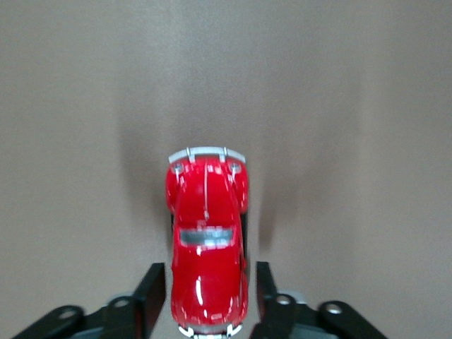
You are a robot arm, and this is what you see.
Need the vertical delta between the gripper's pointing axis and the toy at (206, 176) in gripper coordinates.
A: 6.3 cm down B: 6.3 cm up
B: 6.3 cm up
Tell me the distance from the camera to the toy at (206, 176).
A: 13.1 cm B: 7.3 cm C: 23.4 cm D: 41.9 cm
A: 13.1 cm
